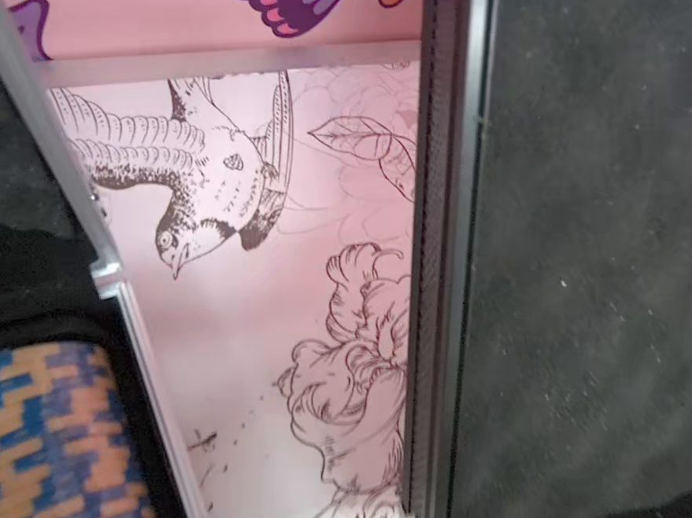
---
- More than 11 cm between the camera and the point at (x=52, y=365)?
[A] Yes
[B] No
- [A] Yes
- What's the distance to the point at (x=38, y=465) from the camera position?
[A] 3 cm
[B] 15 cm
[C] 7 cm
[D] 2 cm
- [B] 15 cm
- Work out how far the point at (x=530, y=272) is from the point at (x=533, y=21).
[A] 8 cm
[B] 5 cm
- [B] 5 cm
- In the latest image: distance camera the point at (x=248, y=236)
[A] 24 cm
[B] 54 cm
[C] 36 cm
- [A] 24 cm
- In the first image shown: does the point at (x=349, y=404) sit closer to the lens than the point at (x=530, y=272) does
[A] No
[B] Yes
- [A] No
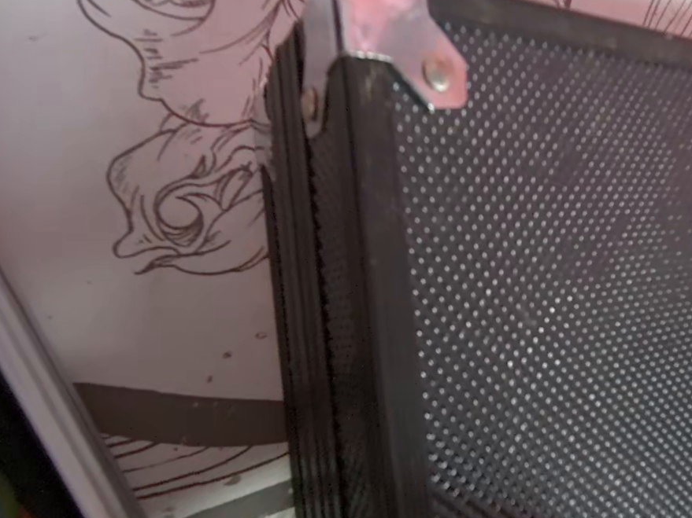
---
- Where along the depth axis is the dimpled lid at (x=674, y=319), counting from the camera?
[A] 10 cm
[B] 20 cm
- [A] 10 cm
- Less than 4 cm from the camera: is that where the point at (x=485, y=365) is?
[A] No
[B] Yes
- [A] No
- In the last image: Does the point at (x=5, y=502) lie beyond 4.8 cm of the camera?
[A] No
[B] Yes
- [B] Yes
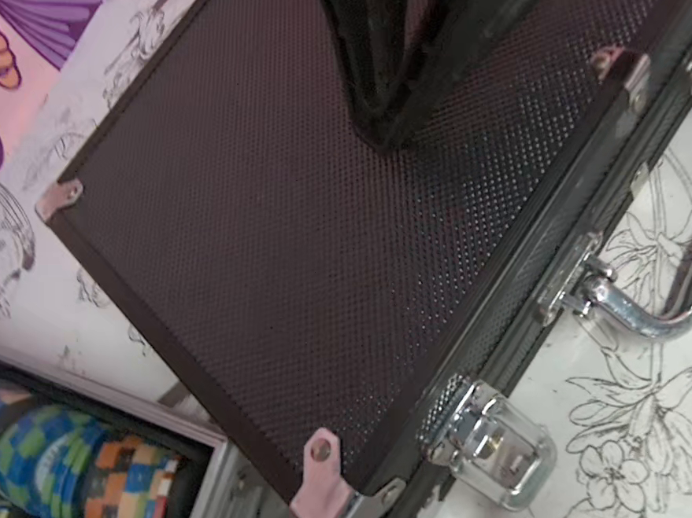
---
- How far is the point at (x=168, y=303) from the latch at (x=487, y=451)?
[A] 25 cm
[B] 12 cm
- [B] 12 cm
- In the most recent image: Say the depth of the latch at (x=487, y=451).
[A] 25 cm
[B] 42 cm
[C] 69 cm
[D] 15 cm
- [D] 15 cm
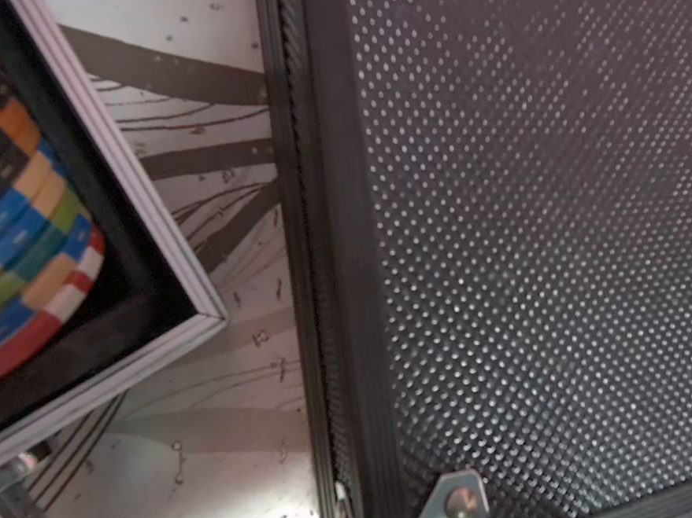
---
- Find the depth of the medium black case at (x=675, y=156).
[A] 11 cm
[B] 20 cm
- [A] 11 cm
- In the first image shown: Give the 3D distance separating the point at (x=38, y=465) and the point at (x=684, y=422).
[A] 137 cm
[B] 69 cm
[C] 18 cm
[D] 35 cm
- [C] 18 cm
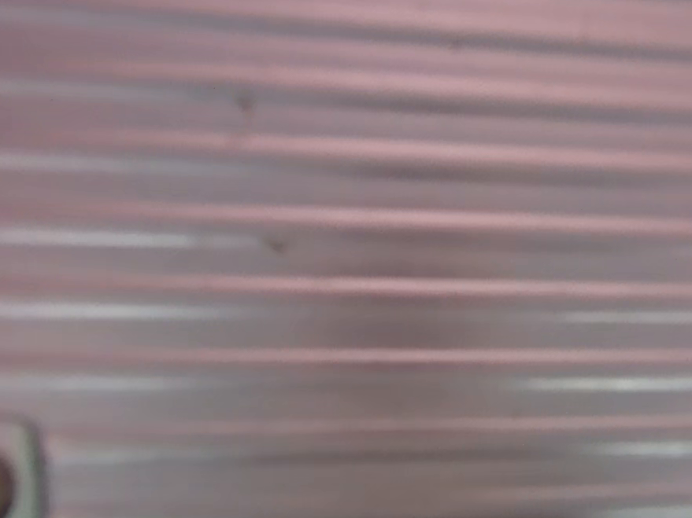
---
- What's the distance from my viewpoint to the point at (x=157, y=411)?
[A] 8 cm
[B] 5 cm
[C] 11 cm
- [B] 5 cm
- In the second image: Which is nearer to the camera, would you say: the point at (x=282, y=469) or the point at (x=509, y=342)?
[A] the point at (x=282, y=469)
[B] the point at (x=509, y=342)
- [B] the point at (x=509, y=342)
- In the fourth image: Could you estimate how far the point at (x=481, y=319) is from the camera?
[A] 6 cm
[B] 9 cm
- [B] 9 cm
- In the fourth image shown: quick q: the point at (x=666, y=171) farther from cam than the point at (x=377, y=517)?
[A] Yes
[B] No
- [A] Yes
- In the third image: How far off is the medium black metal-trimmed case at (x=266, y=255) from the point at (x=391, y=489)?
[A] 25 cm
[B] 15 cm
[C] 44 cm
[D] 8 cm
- [D] 8 cm
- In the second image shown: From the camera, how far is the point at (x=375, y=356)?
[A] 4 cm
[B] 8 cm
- [B] 8 cm
